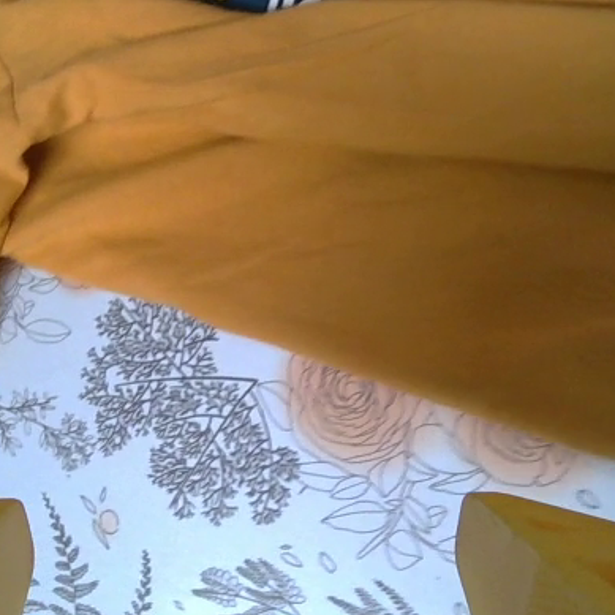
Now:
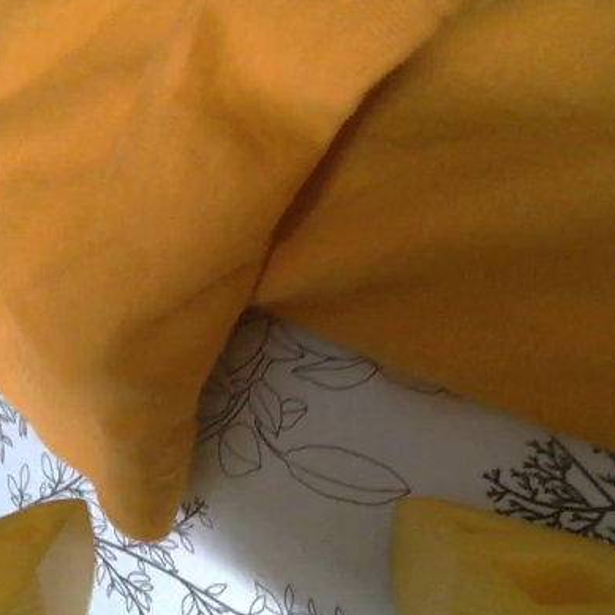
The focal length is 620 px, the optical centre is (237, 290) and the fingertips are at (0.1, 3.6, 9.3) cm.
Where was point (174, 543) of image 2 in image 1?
out of view
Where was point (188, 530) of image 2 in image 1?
out of view
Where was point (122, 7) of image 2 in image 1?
out of view
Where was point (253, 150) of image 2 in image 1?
out of view
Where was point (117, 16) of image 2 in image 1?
out of view
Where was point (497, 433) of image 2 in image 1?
[99, 300]
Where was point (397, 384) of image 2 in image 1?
[66, 287]
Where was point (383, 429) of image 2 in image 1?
[61, 307]
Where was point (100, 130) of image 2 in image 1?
out of view
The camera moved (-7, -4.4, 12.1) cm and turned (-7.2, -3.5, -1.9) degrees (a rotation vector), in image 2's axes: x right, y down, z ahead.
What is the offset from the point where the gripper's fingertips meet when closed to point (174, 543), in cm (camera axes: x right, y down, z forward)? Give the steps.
Match in image 1: out of view, so can't triangulate
Depth ≈ 11.3 cm
Right of the camera = (x - centre x) · depth / focal length = (174 - 237) · 11.3 / 620 = -1.1 cm
Down from the camera = (y - centre y) · depth / focal length = (543 - 290) · 11.3 / 620 = 4.6 cm
From the fingertips = (right, down, depth) - fingertips = (-1.1, 4.6, 11.3) - (0.1, 3.6, 9.3) = (-1.2, 1.0, 2.0) cm
Between the fingers? maybe
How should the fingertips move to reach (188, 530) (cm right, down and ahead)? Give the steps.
Match in image 1: out of view, so can't triangulate
Depth ≈ 11.2 cm
Right of the camera = (x - centre x) · depth / focal length = (188 - 237) · 11.2 / 620 = -0.9 cm
Down from the camera = (y - centre y) · depth / focal length = (530 - 290) · 11.2 / 620 = 4.3 cm
From the fingertips = (right, down, depth) - fingertips = (-0.9, 4.3, 11.2) - (0.1, 3.6, 9.3) = (-1.0, 0.7, 1.9) cm
Between the fingers? maybe
